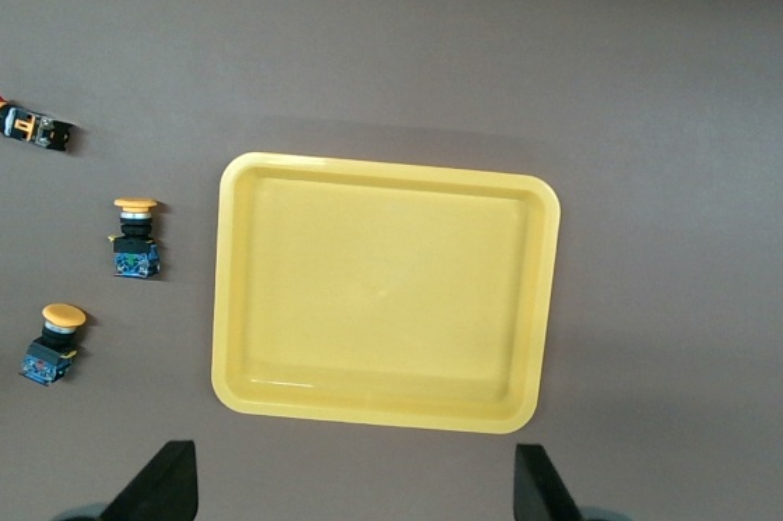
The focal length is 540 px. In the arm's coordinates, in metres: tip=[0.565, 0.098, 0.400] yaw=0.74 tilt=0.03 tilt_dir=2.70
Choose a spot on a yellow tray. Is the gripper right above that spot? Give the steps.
Yellow tray: pixel (383, 289)
Spot straight below the gripper: (388, 284)
Offset right in the image ≈ -0.005 m
Offset up in the image ≈ -0.006 m
Image right, in the arm's axes = (cos(yaw), sin(yaw)) = (cos(0.74), sin(0.74)) = (0.738, 0.674)
Image up, in the arm's axes = (-sin(yaw), cos(yaw)) = (-0.674, 0.738)
Move = offset right · image right + offset up · image up = -0.005 · (0.738, 0.674) + (-0.006) · (-0.674, 0.738) = (0.000, -0.008) m
Target = tip + move = (0.565, 0.098) + (0.000, -0.008) = (0.565, 0.090) m
Distance to move = √(0.000² + (-0.008)²) = 0.008 m
Lined up (within 0.02 m)? 0.008 < 0.02, so yes
